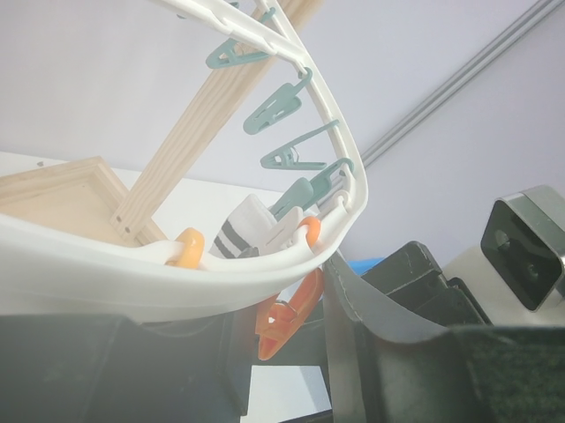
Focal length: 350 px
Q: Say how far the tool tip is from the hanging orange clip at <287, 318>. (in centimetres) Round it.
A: 3
